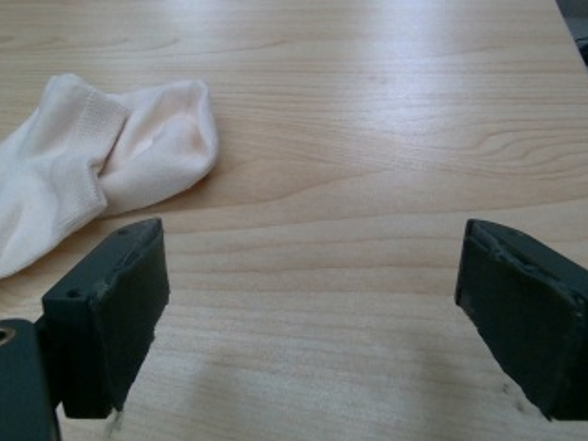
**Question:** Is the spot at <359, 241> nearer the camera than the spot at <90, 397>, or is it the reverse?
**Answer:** The closer one is the spot at <90, 397>.

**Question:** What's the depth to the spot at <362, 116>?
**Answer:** It's 7.1 in away.

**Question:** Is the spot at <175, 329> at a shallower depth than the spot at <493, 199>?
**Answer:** Yes.

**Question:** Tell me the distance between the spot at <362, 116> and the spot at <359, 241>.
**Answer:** Looks like 2.7 in.

